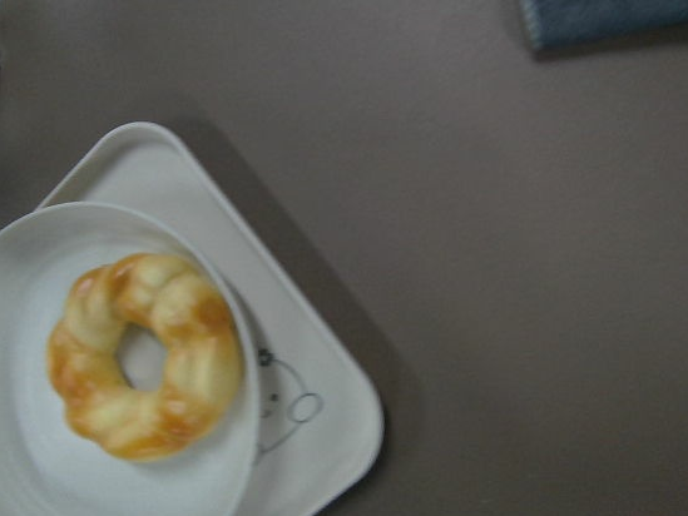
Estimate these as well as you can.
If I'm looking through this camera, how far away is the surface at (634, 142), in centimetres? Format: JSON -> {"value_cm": 23.3}
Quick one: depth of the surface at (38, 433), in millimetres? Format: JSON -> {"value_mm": 345}
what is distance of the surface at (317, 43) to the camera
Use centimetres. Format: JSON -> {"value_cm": 28.7}
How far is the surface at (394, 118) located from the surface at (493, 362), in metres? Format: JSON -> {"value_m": 0.122}
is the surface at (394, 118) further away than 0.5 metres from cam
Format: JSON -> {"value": false}
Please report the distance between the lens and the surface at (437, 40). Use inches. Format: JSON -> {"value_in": 10.4}
